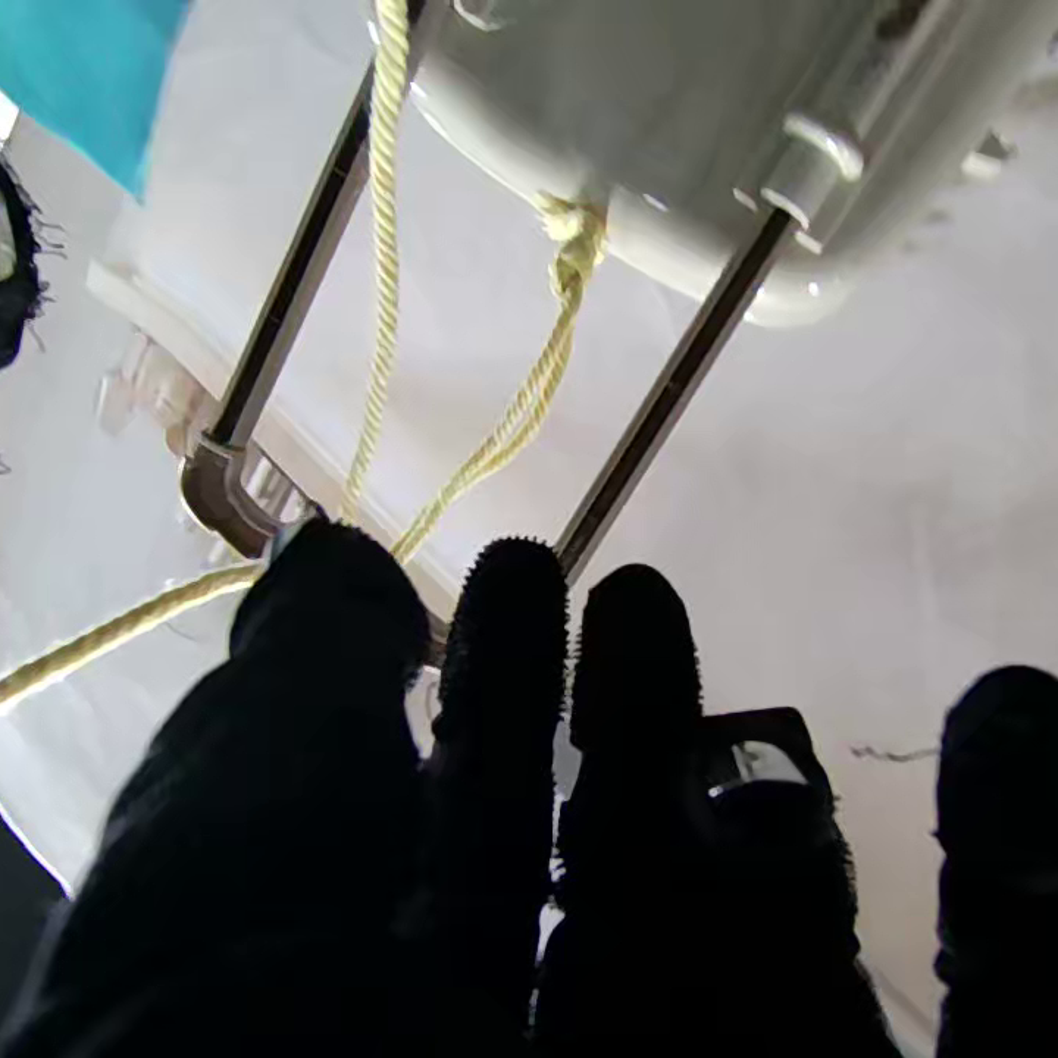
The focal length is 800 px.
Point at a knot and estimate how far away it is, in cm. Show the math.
Position in the image: (575, 222)
Opposite edges: (569, 202), (584, 286)
Span in the image = √((584 − 569)² + (286 − 202)²) = 85 px
True span ≈ 2.3 cm
Depth = focal length × true span / span in the image = 800 × 2.3 / 85 = 21.6 cm
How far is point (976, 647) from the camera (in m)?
0.421
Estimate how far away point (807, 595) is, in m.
0.463
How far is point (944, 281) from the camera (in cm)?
44.0
